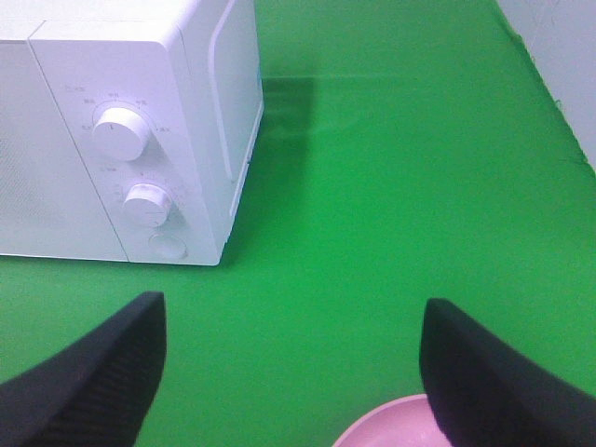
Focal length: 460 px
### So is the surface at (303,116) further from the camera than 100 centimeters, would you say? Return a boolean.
false

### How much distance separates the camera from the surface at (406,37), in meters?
0.816

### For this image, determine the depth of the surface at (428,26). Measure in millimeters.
842

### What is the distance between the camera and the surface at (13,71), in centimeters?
32.3

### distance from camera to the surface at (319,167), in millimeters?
586

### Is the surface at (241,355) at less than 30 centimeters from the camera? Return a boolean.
false

